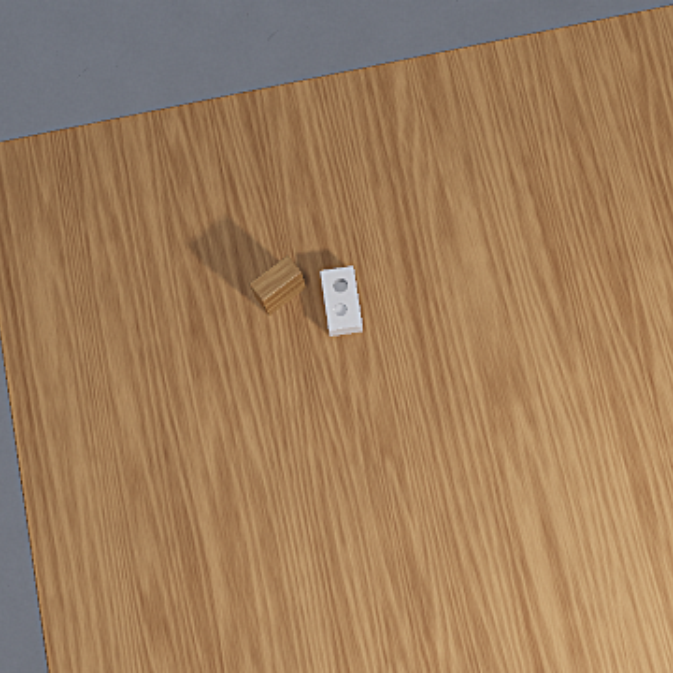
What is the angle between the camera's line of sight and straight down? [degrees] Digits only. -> 13
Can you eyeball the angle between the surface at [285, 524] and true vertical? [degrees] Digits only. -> 90
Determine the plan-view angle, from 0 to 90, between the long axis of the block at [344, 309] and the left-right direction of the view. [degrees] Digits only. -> 82
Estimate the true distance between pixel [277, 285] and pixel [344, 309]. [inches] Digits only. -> 3
